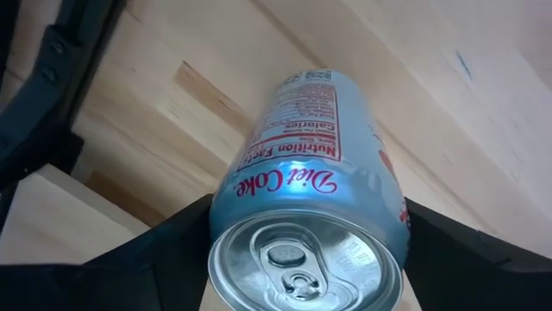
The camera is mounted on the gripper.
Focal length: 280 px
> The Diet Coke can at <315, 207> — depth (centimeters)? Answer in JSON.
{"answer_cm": 7.3}
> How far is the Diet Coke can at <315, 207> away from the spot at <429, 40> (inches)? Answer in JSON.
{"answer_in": 5.2}
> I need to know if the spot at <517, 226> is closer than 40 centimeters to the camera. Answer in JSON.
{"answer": true}
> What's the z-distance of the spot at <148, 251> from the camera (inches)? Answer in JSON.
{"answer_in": 2.5}
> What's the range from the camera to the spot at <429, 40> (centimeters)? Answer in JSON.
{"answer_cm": 15.1}
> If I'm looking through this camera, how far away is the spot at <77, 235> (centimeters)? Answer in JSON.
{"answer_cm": 20.9}
